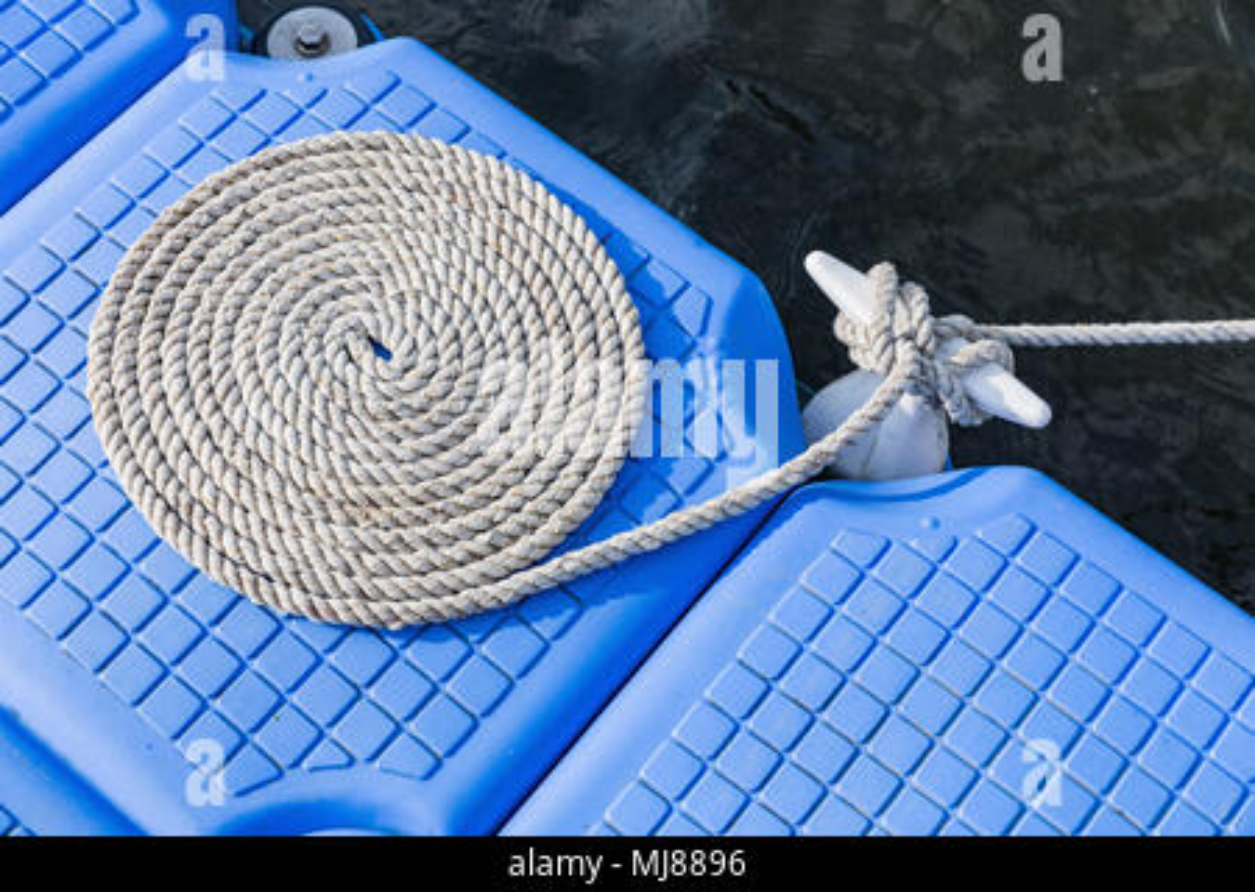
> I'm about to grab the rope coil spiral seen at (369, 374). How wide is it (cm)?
40
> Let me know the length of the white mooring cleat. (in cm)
21
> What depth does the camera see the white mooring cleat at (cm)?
164
